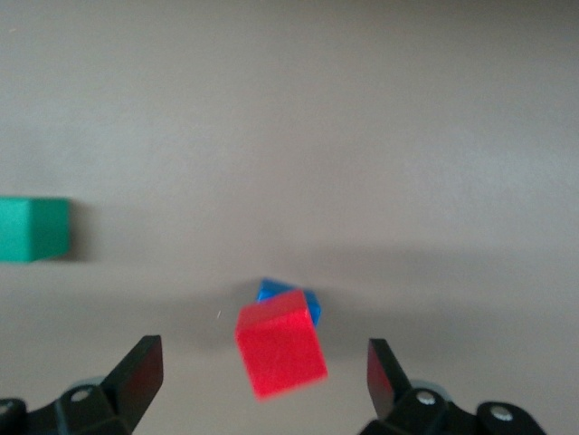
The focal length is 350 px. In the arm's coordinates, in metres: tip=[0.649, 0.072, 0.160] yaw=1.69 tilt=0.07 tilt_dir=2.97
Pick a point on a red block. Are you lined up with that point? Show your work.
Red block: at (280, 343)
Spot straight below the gripper: (274, 277)
Offset right in the image: about 0.005 m
Offset up in the image: about -0.020 m
Image right, in the arm's axes = (cos(yaw), sin(yaw)) = (cos(1.69), sin(1.69)) = (-0.119, 0.993)
Image up, in the arm's axes = (-sin(yaw), cos(yaw)) = (-0.993, -0.119)
Move = offset right * image right + offset up * image up = 0.005 * (-0.119, 0.993) + (-0.020) * (-0.993, -0.119) = (0.019, 0.007) m
Target = tip + move = (0.649, 0.072) + (0.019, 0.007) = (0.668, 0.079) m
Distance to move = sqrt(0.019^2 + 0.007^2) = 0.02025 m
Lined up (within 0.02 m)? 0.02025 >= 0.02, so no
